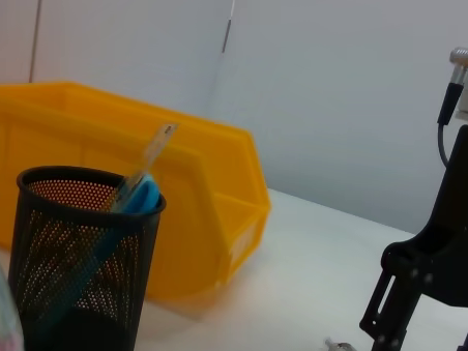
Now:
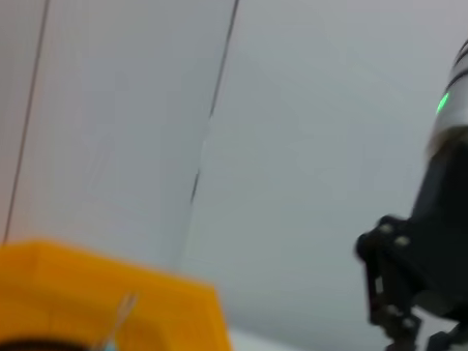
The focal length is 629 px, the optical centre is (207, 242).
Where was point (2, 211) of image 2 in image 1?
[27, 41]
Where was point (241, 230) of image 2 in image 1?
[277, 79]
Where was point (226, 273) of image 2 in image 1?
[259, 126]
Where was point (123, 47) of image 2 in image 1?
out of view
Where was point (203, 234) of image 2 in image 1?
[236, 84]
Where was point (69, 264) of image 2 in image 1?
[99, 103]
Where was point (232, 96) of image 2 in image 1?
out of view
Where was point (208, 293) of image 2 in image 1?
[246, 134]
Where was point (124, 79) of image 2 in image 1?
out of view
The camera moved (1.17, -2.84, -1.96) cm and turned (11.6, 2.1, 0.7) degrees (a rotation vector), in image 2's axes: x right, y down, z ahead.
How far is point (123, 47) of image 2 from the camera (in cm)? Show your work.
Match in image 1: out of view, so can't triangulate
Depth ≈ 68.5 cm
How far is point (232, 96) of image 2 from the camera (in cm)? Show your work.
Match in image 1: out of view, so can't triangulate
Depth ≈ 93.9 cm
